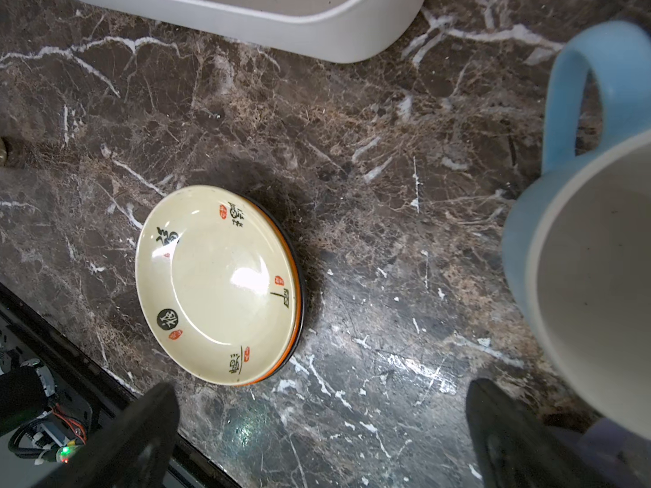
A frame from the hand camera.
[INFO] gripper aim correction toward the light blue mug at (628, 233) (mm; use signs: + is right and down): (+162, -14)
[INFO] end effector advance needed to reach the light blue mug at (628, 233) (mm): 75
